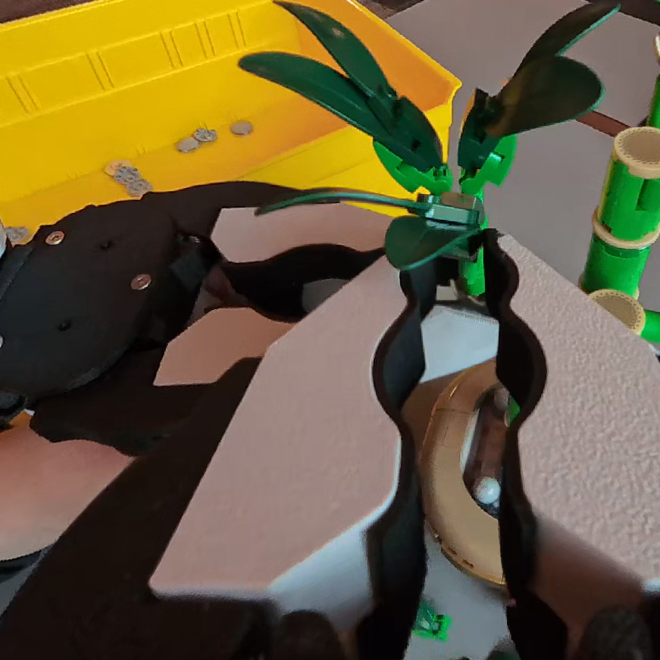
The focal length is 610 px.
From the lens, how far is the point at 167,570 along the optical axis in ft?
0.24

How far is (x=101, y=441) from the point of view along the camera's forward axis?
17.9cm

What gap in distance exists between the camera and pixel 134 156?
474 mm

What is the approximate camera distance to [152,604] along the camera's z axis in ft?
0.23

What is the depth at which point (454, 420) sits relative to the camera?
243 millimetres

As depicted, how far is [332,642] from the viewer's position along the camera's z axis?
62 millimetres

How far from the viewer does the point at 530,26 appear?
523 millimetres

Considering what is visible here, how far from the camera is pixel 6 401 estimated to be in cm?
19.6

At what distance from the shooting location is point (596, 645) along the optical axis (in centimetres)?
5.5
